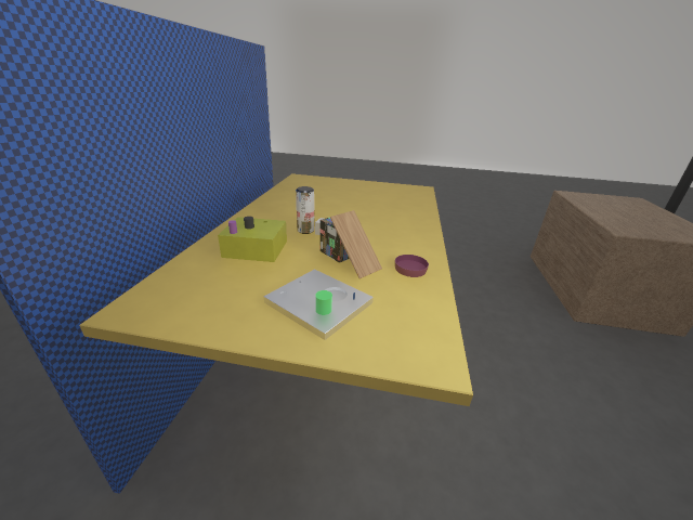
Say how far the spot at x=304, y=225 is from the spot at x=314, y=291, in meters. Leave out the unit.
0.33

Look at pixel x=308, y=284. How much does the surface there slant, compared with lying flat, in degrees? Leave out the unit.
0

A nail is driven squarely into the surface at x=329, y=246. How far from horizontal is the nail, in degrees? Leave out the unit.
0

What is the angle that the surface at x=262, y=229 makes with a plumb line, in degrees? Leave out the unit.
90

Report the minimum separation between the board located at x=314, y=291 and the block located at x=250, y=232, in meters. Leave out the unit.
0.12

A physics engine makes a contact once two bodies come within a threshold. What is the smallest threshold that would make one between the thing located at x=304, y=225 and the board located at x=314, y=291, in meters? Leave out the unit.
0.24

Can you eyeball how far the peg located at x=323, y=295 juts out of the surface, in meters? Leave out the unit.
0.04

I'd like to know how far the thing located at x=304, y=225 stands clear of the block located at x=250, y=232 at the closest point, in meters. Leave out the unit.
0.06

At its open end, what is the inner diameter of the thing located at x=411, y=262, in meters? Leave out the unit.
0.08

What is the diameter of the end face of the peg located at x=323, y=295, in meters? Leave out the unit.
0.03

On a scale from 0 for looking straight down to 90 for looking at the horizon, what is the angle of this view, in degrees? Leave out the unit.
61

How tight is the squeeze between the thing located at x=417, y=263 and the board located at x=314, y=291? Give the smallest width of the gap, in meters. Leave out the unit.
0.14

